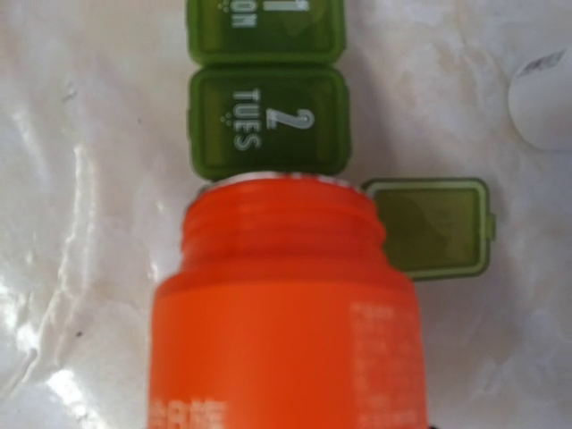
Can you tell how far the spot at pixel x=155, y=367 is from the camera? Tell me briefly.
Around 71 millimetres.
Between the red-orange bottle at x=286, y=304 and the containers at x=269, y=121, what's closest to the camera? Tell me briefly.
That would be the red-orange bottle.
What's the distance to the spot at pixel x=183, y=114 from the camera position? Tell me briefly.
Roughly 133 millimetres.
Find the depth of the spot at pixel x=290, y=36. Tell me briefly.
It's 112 millimetres away.
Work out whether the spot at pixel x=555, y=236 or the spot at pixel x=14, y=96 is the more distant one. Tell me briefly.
The more distant is the spot at pixel x=555, y=236.
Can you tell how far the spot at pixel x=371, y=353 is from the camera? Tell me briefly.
64 millimetres.
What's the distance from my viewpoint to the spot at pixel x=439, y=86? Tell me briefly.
I'd estimate 142 millimetres.
